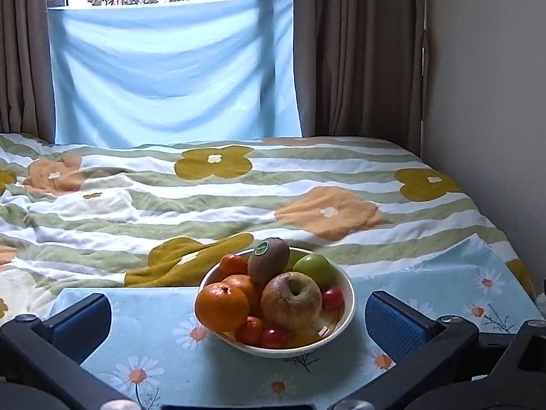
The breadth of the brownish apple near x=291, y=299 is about 3 inches.
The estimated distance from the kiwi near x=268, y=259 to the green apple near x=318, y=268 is 3 inches.
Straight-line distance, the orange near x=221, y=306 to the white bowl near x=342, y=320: 6 inches.
